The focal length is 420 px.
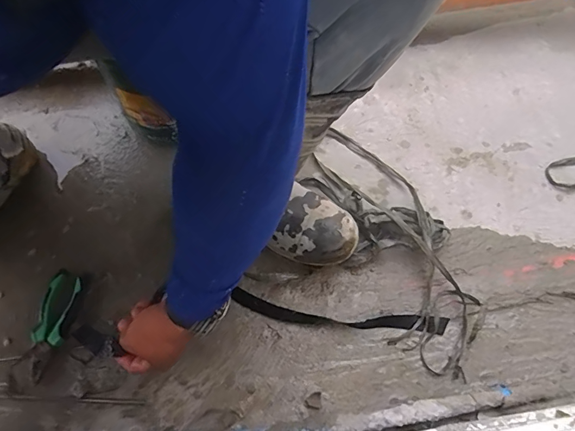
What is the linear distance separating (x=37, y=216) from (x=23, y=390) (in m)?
0.27

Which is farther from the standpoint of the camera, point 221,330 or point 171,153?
point 171,153

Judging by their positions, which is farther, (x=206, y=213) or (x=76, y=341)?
(x=76, y=341)

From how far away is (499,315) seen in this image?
0.63 m

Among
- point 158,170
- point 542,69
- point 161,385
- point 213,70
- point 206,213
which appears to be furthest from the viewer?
point 542,69

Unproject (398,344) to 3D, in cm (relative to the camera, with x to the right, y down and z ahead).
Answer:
(16.1, 18.9, 61.2)

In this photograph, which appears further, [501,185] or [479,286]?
[501,185]

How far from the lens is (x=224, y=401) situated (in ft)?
1.90

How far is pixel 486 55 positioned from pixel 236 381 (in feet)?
2.61

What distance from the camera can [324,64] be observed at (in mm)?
358

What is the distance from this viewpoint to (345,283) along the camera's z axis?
0.65m

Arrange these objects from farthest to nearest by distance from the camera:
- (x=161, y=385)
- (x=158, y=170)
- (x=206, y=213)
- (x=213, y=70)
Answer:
1. (x=158, y=170)
2. (x=161, y=385)
3. (x=206, y=213)
4. (x=213, y=70)

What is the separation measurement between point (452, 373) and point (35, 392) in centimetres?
58.1

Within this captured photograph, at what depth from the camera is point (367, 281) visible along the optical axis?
2.145 ft

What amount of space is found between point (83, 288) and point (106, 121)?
0.32m

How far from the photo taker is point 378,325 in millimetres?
620

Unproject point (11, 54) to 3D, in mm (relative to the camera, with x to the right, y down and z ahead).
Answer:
(-168, -99, 258)

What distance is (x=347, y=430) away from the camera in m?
0.53

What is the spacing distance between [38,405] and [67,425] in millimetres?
49

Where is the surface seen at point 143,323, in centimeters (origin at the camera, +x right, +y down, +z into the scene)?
(-16.2, 12.1, 47.3)

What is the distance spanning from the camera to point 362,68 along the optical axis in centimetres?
37.4

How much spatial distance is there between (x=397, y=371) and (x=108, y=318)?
0.43 meters

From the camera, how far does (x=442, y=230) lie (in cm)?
68.8
